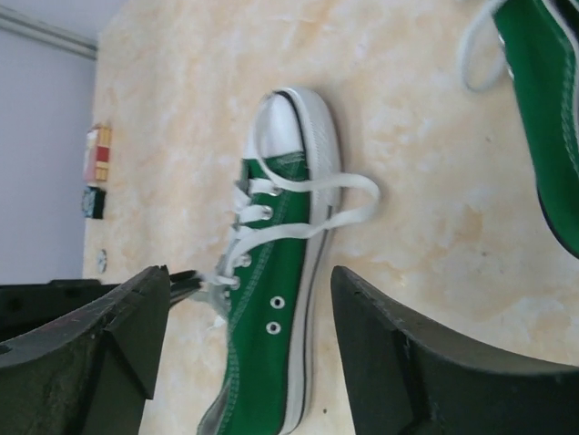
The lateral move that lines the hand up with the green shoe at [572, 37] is 10.9 cm right.
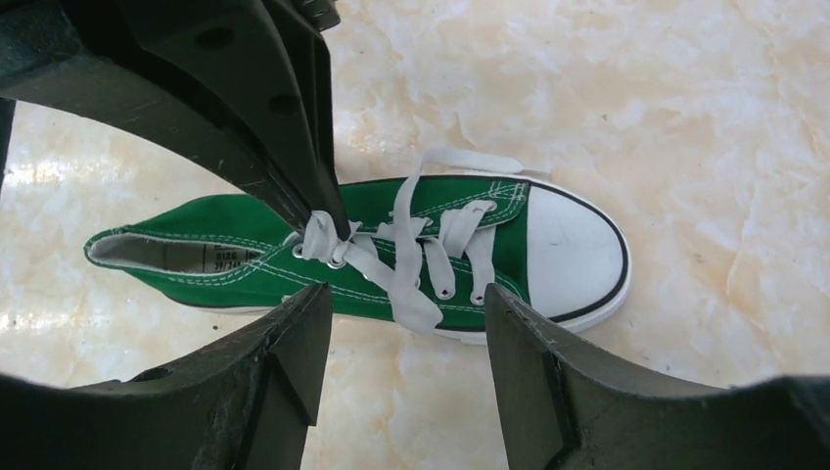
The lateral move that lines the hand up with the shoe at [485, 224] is 3.9 cm right.
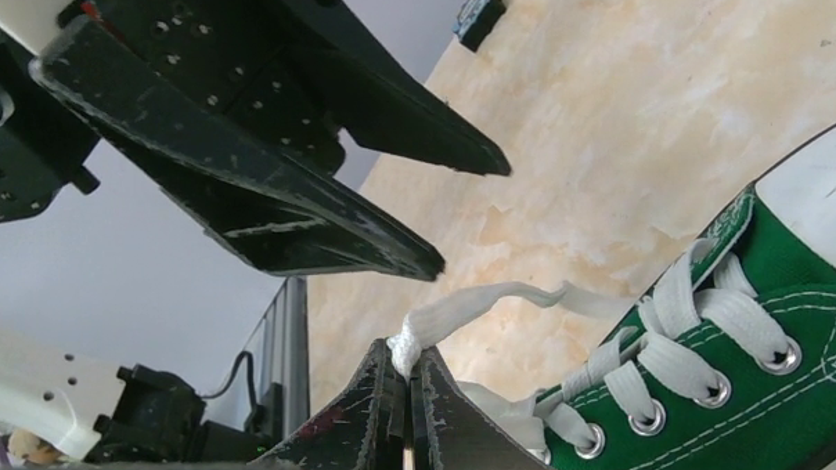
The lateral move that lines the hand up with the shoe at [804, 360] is 9.2 cm right.
